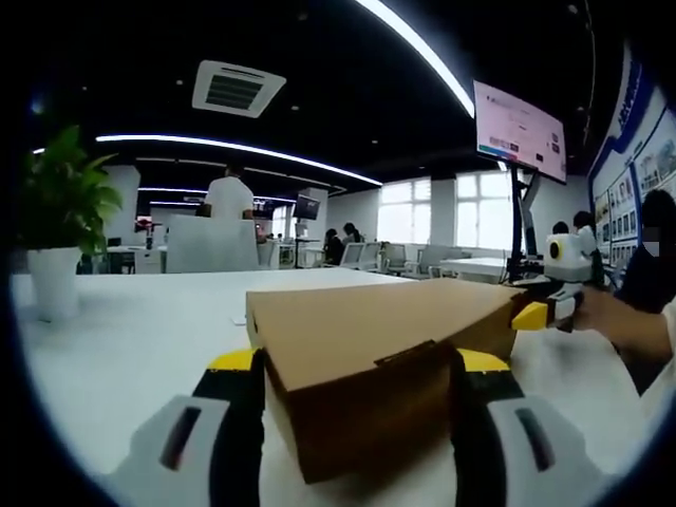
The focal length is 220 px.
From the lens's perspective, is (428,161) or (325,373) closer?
(325,373)

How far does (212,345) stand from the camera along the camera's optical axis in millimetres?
240

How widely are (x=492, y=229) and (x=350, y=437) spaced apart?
506.7 cm

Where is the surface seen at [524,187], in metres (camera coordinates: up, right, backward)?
(0.549, 1.341, -1.315)

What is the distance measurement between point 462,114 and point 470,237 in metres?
2.779

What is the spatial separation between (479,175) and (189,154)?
6346mm

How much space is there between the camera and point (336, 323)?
13.3 cm

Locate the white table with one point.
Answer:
(127, 338)

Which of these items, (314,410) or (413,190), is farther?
(413,190)

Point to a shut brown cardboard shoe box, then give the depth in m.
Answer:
[370,338], 0.113 m

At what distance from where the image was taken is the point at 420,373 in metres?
0.103

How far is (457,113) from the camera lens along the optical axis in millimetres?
2482

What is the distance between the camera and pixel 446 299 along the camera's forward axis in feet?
0.662

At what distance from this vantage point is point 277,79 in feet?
5.253

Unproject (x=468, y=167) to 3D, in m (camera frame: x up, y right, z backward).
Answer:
(2.059, 2.618, -4.341)

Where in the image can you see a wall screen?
[518,132]

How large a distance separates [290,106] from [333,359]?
10.508ft

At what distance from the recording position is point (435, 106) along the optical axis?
2.402 metres

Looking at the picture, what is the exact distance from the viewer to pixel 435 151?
3.918 meters

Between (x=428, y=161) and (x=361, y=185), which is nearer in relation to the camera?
(x=428, y=161)

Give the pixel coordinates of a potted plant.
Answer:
(58, 226)
